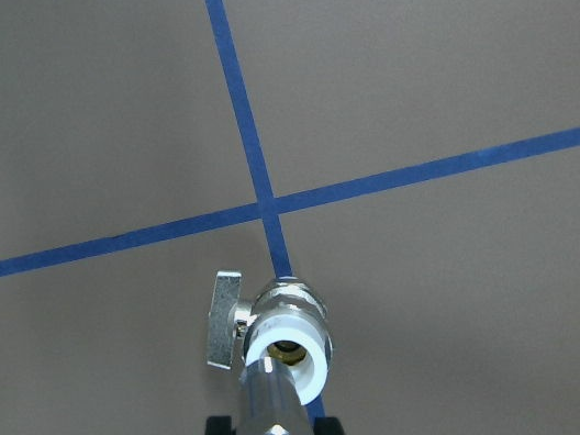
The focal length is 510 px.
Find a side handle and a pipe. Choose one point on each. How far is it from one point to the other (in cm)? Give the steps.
Side handle: at (226, 319), depth: about 25.8 cm
Pipe: at (264, 403), depth: about 15.5 cm
Gap across the image: about 1.3 cm
Depth gap = 25.8 - 15.5 = 10.3 cm
Straight-line distance = sqrt(gap across the image^2 + depth gap^2) = sqrt(1.3^2 + 10.3^2) = 10.4 cm
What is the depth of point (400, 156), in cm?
29.3
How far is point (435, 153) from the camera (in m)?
0.29
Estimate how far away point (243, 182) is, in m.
0.30
